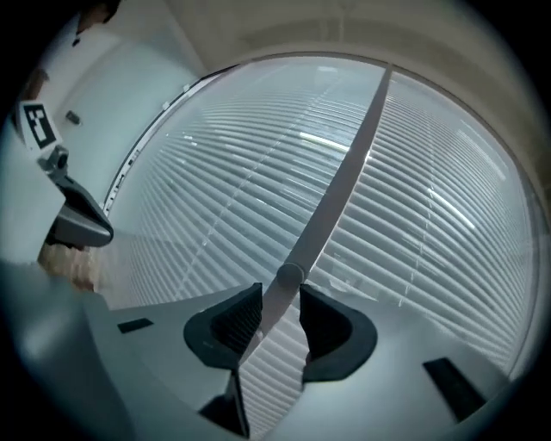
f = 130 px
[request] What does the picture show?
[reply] A gripper with black fingertips is in front of a glass surface with pale horizontal slats and a long grey bar running across it.
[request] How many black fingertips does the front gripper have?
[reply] The gripper has two black fingertips.
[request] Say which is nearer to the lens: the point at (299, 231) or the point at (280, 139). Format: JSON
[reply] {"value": "point at (299, 231)"}
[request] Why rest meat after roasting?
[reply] Resting lets the juices settle, so less liquid runs out when the meat is cut.
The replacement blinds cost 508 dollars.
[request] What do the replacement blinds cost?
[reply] 508 dollars
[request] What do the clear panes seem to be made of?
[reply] They seem to be made of glass.
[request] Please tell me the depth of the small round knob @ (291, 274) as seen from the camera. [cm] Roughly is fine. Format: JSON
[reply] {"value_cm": 15}
